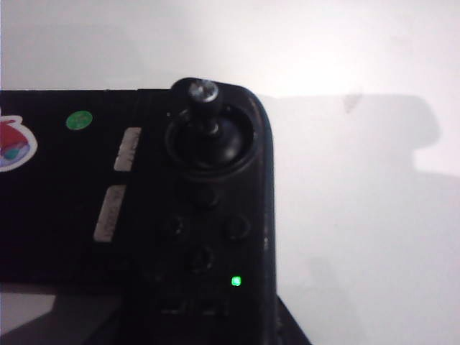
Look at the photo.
- gripper tip distance to the green light located at (235, 279): 1.9 cm
- gripper centering move for the pinkish sticker: 7.7 cm left and 2.4 cm up
- the pinkish sticker depth along approach from the jaw tips: 5.2 cm
- end effector approach distance the remote control located at (139, 190): 2.2 cm
- claw alignment to the remote control located at (139, 190): 2.1 cm left and 2.3 cm up
